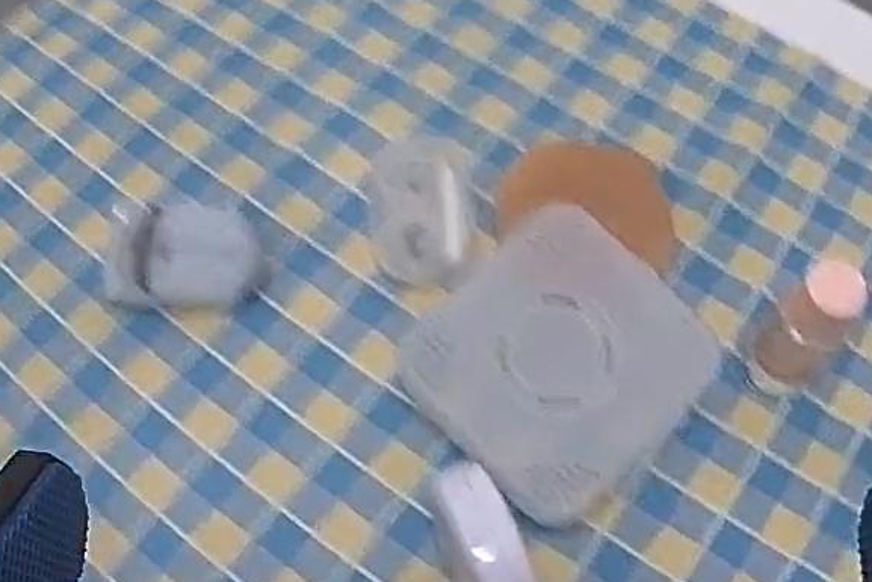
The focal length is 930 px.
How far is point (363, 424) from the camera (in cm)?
29.9
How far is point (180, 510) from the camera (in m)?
0.279
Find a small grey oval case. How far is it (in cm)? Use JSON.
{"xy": [425, 224], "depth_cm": 32.7}
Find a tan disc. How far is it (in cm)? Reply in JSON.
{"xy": [600, 177], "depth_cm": 33.6}
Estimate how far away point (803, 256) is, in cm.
34.0
